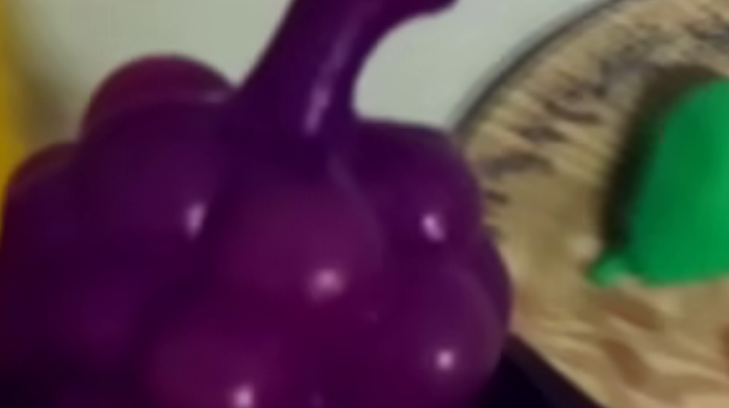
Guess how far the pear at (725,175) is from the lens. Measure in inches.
The camera sees the pear at (725,175) at a depth of 12.6 in.
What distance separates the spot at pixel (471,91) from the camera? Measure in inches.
By my estimate, the spot at pixel (471,91) is 13.9 in from the camera.
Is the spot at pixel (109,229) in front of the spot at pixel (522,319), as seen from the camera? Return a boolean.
true
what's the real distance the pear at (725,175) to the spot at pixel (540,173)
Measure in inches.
The straight-line distance between the pear at (725,175) and the spot at pixel (540,173) is 2.7 in.
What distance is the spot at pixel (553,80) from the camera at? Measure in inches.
The distance between the lens and the spot at pixel (553,80) is 13.8 in.
